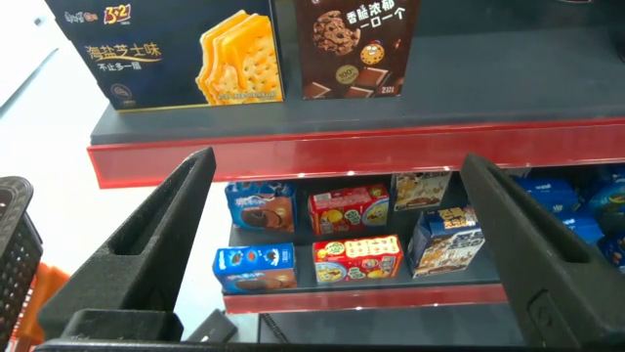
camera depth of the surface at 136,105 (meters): 0.270
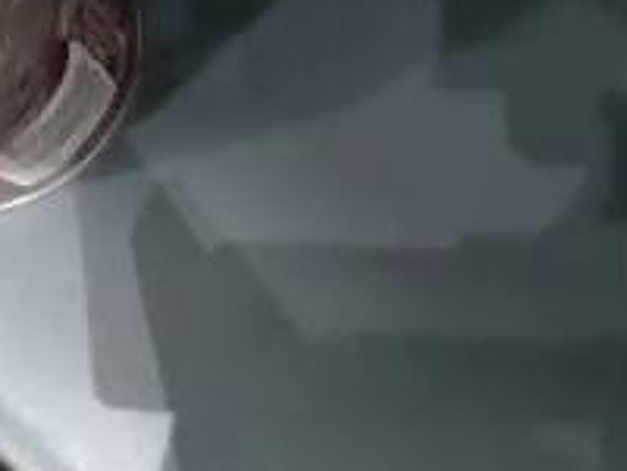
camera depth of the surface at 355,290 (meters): 0.207
